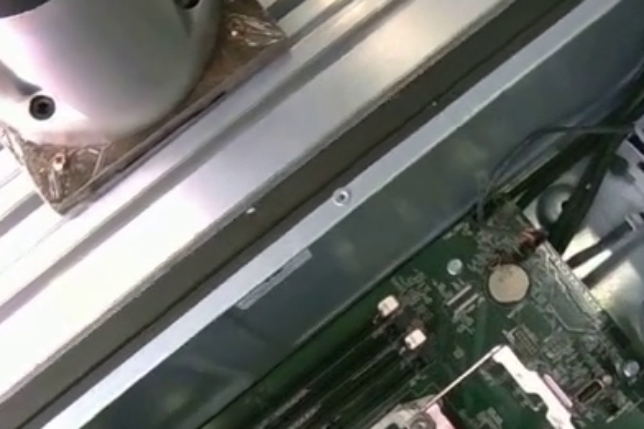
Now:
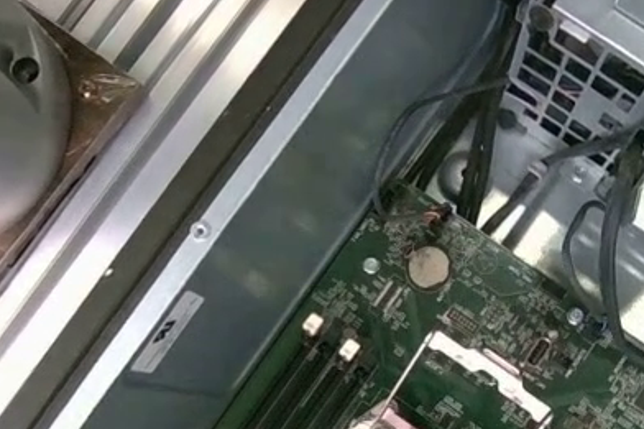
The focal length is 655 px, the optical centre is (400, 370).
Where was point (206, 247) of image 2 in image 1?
[343, 212]
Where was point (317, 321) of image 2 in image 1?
[393, 304]
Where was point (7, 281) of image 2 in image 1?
[111, 185]
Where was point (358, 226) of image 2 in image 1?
[453, 226]
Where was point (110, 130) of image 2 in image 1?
[246, 72]
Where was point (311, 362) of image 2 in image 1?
[374, 340]
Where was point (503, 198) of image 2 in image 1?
[594, 238]
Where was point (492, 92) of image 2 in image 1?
[612, 137]
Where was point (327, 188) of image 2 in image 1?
[444, 185]
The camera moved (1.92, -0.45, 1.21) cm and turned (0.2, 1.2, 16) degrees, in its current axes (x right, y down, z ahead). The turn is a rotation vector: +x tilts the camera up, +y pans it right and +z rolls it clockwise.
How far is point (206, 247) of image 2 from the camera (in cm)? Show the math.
Match in image 1: (343, 212)
Lens distortion: small
With the camera's turn undone = (343, 212) rotated by (-0.2, -1.2, -16) degrees = (288, 238)
Disparity in x = 288 - 206 = 82 px
Pixels from centre = 288 - 400 = -112 px
Depth = (focal length × move right - pixels from centre × move ahead) / disparity = (655 × 1.92 - (-112) × 1.21) / 82 = (1257.6 - (-135.52)) / 82 = 1393.12 / 82 = 17.0 cm
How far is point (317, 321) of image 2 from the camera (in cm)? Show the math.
Match in image 1: (393, 304)
Lens distortion: small
With the camera's turn undone = (393, 304) rotated by (-0.2, -1.2, -16) degrees = (362, 313)
Disparity in x = 362 - 317 = 45 px
Pixels from centre = 362 - 400 = -38 px
Depth = (focal length × move right - pixels from centre × move ahead) / disparity = (655 × 1.92 - (-38) × 1.21) / 45 = (1257.6 - (-45.98)) / 45 = 1303.58 / 45 = 29.0 cm
